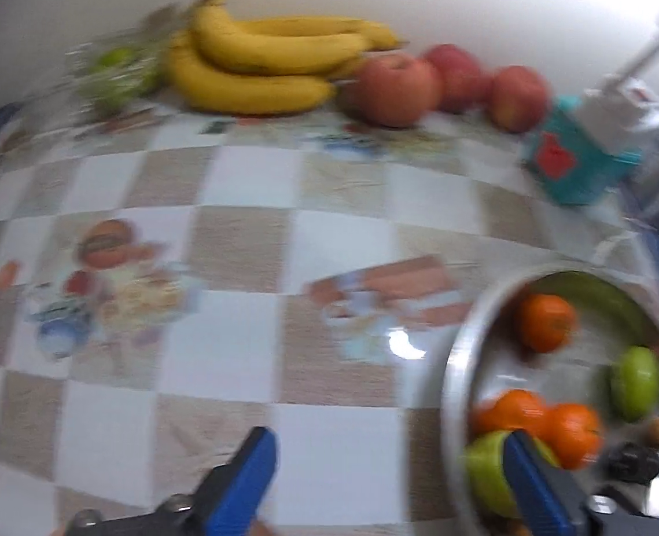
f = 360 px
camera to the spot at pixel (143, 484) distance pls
about 13.9cm
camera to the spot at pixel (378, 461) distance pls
about 15.7cm
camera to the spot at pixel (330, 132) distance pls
about 28.3cm
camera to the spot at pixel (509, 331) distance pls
about 19.4cm
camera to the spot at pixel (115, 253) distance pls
about 20.8cm
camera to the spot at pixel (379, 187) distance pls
about 25.2cm
